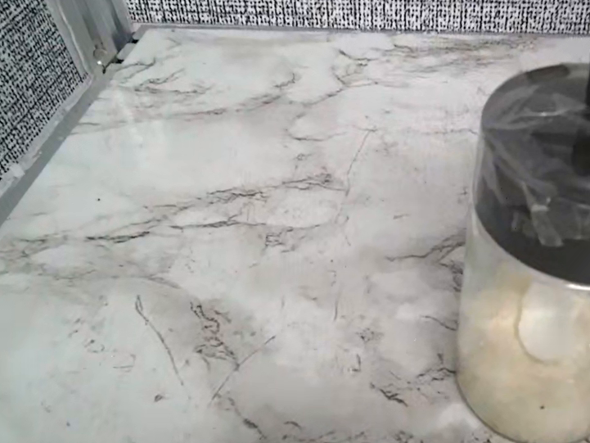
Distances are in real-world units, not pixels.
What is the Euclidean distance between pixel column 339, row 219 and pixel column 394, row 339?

7.4 cm

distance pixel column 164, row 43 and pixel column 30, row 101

9.5 cm

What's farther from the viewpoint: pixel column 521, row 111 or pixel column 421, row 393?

Pixel column 421, row 393

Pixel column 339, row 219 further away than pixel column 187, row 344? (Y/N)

Y

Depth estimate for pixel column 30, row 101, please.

41.6 cm

